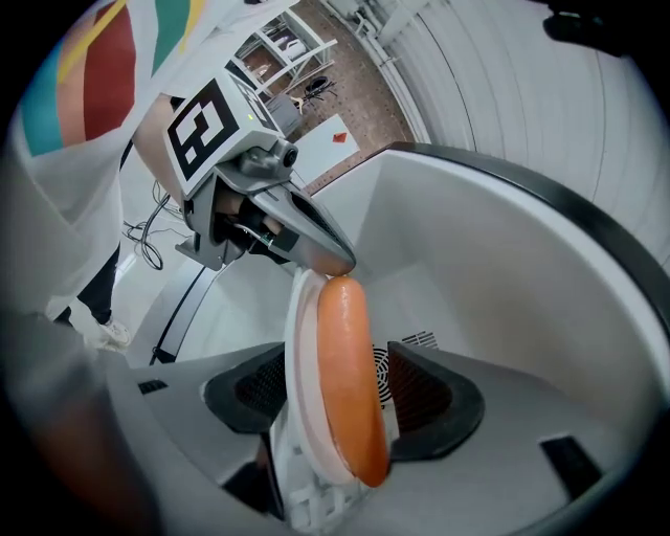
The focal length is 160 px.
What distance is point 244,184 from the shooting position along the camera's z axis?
0.300 ft

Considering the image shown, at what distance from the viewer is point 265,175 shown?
0.362 feet

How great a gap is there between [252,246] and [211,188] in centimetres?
8.0

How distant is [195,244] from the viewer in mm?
130

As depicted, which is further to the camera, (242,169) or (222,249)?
(222,249)

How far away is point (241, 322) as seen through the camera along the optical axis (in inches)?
12.41

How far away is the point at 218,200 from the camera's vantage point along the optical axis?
9.7 cm

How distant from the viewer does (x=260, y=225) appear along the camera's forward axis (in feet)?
0.381

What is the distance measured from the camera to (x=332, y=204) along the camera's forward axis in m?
0.212

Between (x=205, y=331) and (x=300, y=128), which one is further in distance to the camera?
(x=300, y=128)

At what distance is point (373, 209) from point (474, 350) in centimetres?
22.9

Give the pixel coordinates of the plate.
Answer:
(303,355)

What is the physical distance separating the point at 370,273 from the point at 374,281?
22 mm

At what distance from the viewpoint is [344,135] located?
1.570 metres

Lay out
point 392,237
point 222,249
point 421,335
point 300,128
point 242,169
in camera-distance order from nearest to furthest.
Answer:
point 242,169 < point 222,249 < point 421,335 < point 392,237 < point 300,128

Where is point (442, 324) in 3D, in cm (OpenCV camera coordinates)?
(15.3, 8.5, 19.8)

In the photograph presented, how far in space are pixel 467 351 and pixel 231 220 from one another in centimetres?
29.4

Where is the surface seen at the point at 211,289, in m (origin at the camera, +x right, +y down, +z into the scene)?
(-0.270, 0.052, 0.292)
